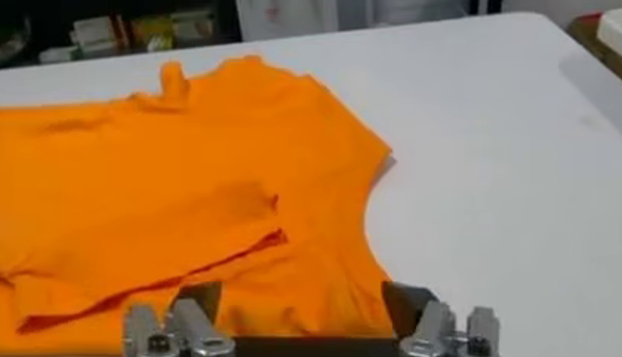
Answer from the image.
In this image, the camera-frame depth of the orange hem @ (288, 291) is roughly 10.3 inches.
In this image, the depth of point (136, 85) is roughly 21.3 inches.
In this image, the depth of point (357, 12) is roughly 70.4 inches.
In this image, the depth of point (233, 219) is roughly 12.5 inches.
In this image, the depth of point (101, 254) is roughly 11.9 inches.
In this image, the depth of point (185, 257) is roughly 11.5 inches.
